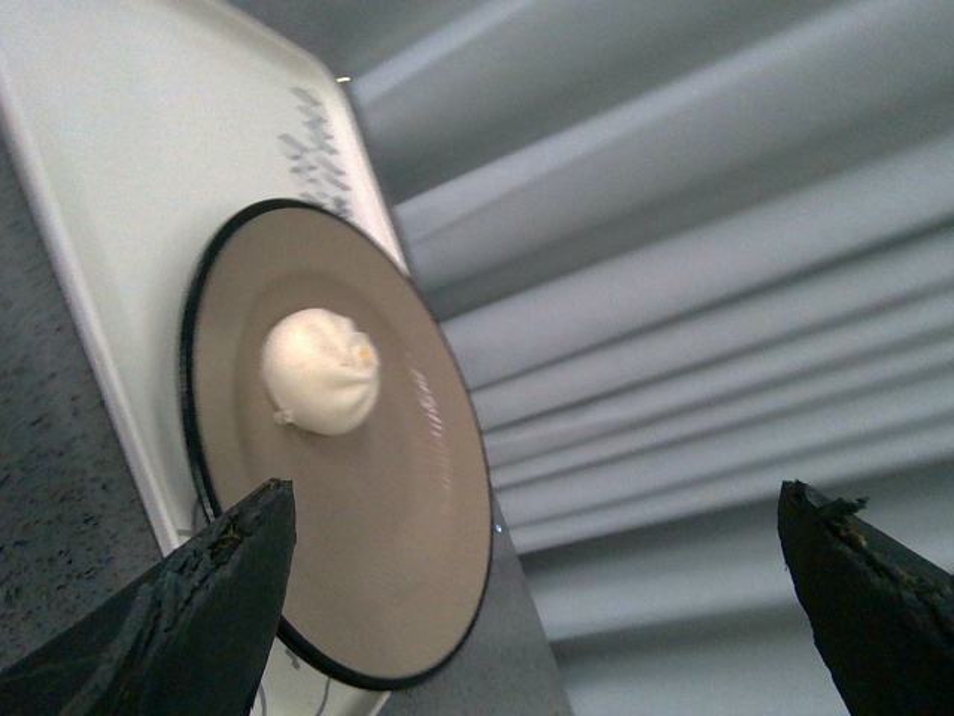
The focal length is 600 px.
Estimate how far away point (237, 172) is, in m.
0.34
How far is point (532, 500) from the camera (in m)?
0.51
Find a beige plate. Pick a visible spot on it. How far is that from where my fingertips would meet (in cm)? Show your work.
Where the fingertips would meet: pixel (524, 498), depth ≈ 10.0 cm
Beige plate: pixel (392, 495), depth ≈ 31.9 cm
Forward = object depth − fingertip depth = 31.9 − 10.0 = 21.9 cm
Right of the fingertips ≈ -5.3 cm
Down from the fingertips ≈ 4.8 cm
Total distance = √(forward² + right² + down²) = √(21.9² + (-5.3)² + 4.8²) = 23.0 cm
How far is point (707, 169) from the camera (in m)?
0.43
